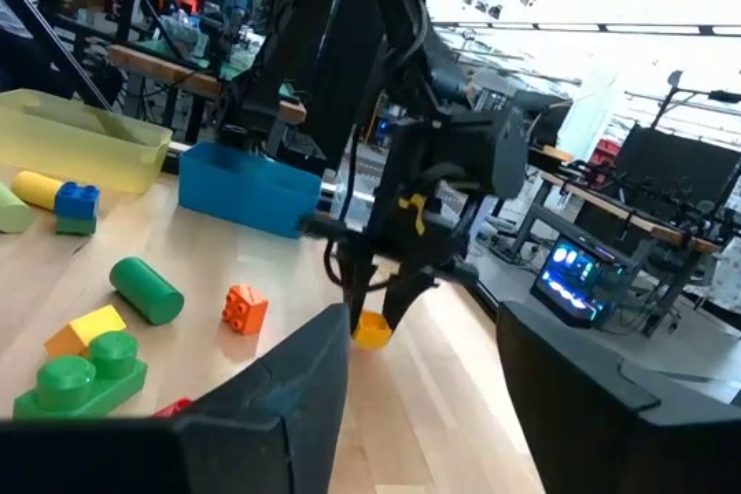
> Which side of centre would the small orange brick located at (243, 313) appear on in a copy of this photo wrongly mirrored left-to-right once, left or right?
Right.
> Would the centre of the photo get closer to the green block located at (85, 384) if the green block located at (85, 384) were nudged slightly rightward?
Yes.
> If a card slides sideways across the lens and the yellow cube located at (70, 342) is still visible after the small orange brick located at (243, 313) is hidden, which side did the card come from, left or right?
Right.
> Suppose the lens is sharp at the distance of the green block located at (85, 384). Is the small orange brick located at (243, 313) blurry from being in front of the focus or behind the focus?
Behind the focus.
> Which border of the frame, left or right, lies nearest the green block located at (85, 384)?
Left.
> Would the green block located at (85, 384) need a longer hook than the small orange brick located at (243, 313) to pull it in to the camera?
No.
